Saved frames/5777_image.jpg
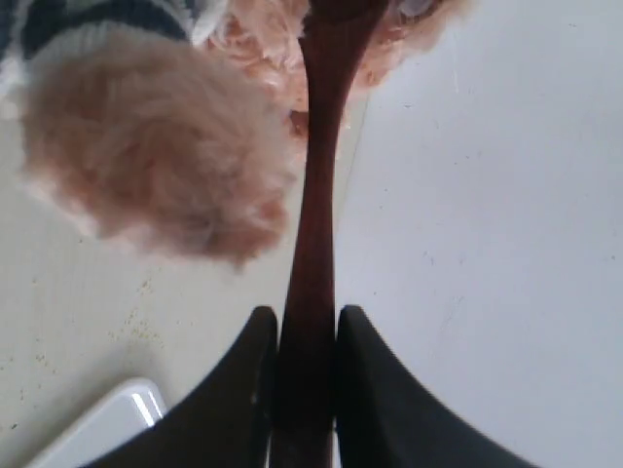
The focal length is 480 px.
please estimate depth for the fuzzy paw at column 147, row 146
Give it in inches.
3.3 in

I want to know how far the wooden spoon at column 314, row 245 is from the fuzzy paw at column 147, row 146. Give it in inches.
1.6 in

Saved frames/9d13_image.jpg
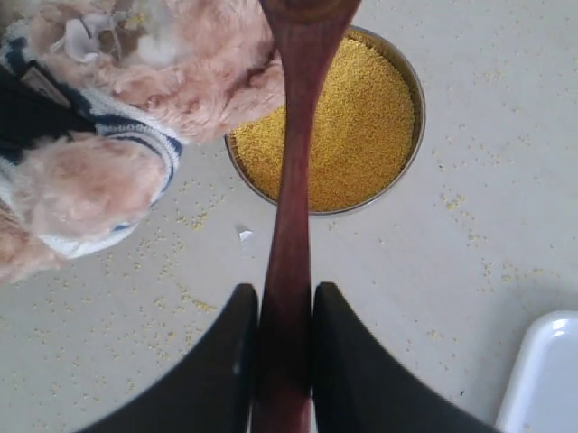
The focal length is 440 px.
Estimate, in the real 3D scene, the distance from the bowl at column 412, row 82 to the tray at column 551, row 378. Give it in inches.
8.8 in

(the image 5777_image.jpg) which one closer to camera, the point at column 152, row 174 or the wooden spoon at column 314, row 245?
The point at column 152, row 174

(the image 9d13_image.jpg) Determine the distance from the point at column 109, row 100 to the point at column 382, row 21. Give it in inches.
10.0 in

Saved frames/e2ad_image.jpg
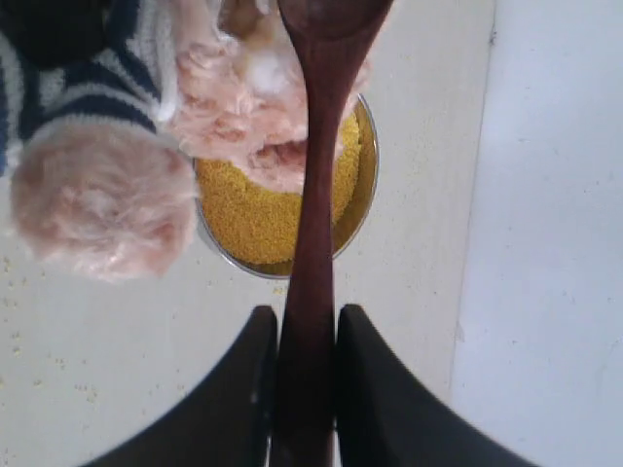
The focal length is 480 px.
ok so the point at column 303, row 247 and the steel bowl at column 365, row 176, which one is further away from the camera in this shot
The steel bowl at column 365, row 176

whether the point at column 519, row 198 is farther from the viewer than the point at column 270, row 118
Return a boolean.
True

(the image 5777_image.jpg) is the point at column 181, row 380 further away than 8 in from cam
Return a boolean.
True

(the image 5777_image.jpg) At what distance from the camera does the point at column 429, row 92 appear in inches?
19.1 in

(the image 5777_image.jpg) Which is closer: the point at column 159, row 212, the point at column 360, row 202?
The point at column 159, row 212

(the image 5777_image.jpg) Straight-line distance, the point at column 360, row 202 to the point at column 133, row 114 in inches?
18.3 in

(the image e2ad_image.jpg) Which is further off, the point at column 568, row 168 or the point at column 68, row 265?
The point at column 568, row 168

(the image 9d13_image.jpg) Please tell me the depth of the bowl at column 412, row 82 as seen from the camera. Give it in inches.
12.1 in

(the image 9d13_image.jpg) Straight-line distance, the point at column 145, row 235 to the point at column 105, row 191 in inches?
7.7 in

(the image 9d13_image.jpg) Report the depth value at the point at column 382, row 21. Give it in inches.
15.1 in

